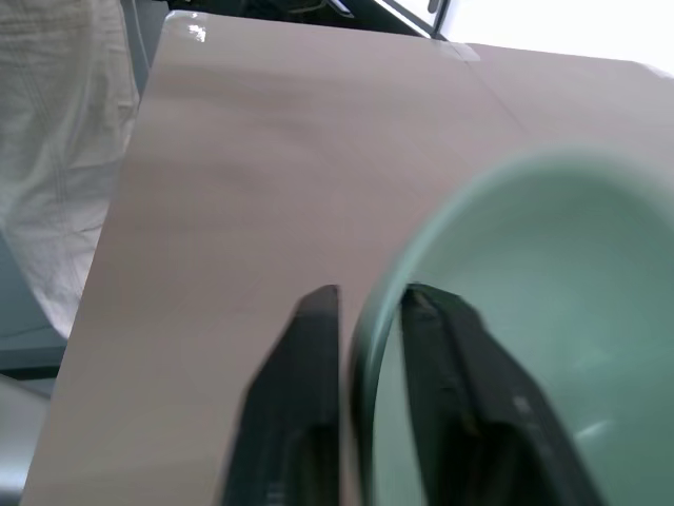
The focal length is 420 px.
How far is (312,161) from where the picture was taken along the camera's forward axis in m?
0.328

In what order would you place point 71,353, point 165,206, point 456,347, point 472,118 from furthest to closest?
point 472,118, point 165,206, point 71,353, point 456,347

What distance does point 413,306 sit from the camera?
0.085 m

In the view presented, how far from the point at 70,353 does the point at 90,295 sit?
34mm

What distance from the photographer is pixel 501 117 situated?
0.455 m

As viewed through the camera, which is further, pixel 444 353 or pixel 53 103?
pixel 53 103

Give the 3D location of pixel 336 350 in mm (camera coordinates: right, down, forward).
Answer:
(1, 16, 69)

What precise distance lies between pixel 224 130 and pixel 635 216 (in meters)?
0.295

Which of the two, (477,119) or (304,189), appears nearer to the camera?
(304,189)

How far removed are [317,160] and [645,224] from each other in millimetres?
242

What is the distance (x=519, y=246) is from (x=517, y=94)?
478 millimetres

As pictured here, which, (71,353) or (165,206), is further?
(165,206)

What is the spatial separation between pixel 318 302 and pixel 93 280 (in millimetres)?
182

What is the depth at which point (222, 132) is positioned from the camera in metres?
0.336

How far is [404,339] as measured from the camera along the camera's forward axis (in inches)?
3.44

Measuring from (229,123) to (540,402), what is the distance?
333 millimetres

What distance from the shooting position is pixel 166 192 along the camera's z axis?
27.4 centimetres

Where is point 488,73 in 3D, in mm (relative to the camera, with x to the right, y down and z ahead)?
(207, -237, 545)

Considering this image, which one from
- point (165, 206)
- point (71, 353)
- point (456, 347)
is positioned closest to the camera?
point (456, 347)

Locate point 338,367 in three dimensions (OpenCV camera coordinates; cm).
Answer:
(0.1, 1.8, 6.6)

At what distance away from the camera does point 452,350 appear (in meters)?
0.069

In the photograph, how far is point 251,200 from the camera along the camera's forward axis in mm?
282

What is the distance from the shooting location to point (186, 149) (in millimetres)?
311
